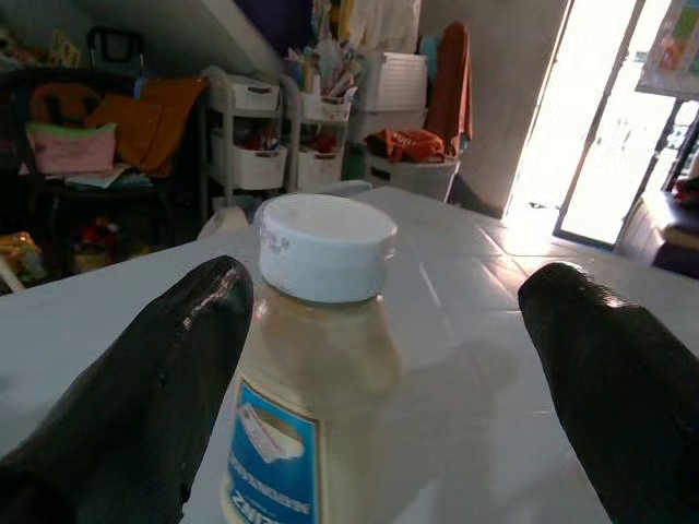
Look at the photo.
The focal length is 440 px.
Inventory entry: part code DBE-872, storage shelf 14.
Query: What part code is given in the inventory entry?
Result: DBE-872
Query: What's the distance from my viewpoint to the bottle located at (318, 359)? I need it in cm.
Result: 12.6 centimetres
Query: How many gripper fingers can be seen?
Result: Two
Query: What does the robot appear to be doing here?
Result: It seems to be lining up its open gripper around a jar, perhaps to pick it up.
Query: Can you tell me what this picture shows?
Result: A jar with a white lid and a blue label stands on a white tabletop between two dark gripper fingers, with storage carts, a cluttered chair and a bright doorway behind.
